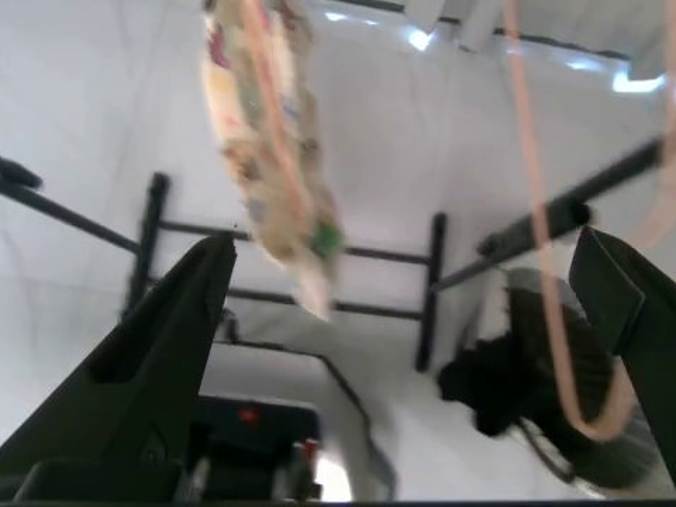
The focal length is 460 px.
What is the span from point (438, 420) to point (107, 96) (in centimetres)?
120.9

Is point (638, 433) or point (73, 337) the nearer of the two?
point (638, 433)

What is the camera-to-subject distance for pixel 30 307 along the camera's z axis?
1.15 m

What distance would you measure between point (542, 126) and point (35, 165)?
1364 mm

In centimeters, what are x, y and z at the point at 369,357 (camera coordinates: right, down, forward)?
(8.1, 26.0, 114.4)

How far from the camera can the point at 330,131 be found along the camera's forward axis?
124.3cm

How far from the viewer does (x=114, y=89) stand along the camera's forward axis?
4.116 ft

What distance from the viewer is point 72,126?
1235mm

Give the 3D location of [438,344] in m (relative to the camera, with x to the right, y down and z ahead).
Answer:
(0.257, 0.231, 1.145)

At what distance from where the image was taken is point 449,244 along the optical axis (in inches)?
46.90

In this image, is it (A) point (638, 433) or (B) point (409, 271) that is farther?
(B) point (409, 271)

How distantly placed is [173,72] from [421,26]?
0.70 meters

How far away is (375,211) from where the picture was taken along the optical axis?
120.8 cm

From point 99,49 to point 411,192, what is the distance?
0.93 m

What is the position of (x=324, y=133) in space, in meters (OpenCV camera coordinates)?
(-0.035, -0.326, 1.239)

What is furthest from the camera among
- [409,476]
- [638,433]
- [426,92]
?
[426,92]

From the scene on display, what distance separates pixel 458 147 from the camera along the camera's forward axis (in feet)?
4.07

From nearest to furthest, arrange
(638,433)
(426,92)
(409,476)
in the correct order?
(638,433), (409,476), (426,92)

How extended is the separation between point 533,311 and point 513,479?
433 mm

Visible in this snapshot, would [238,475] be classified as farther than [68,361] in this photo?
No

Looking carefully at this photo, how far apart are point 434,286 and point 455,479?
483 mm

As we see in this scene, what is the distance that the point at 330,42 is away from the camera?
1.29 metres

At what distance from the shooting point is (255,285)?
1.17m
